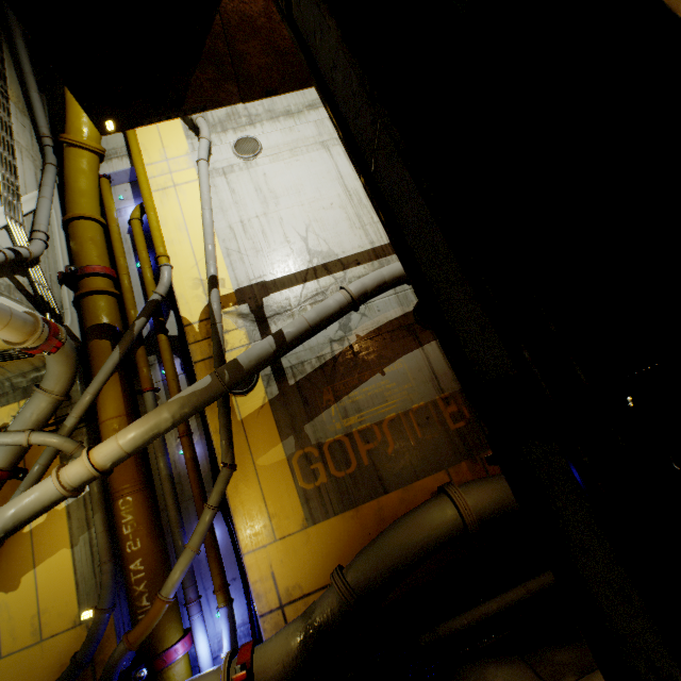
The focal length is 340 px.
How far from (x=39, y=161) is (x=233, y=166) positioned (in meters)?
4.86

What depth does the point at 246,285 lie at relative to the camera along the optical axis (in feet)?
27.2

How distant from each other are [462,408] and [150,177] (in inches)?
392

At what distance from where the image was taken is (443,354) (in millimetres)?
7902

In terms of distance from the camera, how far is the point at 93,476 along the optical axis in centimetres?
586

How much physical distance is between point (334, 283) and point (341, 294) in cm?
149

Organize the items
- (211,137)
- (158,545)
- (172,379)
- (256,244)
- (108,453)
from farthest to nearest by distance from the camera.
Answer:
1. (211,137)
2. (256,244)
3. (172,379)
4. (158,545)
5. (108,453)

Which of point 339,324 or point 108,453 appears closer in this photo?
point 108,453

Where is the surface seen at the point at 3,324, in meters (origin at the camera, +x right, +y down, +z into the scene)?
(-5.15, -0.25, 5.21)

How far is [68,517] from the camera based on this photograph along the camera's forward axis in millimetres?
6621

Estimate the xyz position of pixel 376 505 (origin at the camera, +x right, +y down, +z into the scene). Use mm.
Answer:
(718, 3333, 6859)

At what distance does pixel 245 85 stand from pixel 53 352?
5.46m

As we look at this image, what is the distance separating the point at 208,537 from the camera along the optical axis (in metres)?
6.62

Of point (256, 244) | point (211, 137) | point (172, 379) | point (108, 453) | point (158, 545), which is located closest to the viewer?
point (108, 453)

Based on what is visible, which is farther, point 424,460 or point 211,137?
point 211,137

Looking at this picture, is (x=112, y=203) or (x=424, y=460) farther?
(x=112, y=203)

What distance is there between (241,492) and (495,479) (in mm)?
4875

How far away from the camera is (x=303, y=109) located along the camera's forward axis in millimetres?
10172

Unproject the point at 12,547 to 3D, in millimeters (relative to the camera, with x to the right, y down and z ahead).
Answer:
(-6206, 3913, 6438)

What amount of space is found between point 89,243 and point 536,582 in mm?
11306

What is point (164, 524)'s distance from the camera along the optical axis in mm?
7035

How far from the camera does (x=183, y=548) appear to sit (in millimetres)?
6574

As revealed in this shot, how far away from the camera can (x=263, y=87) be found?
194 inches
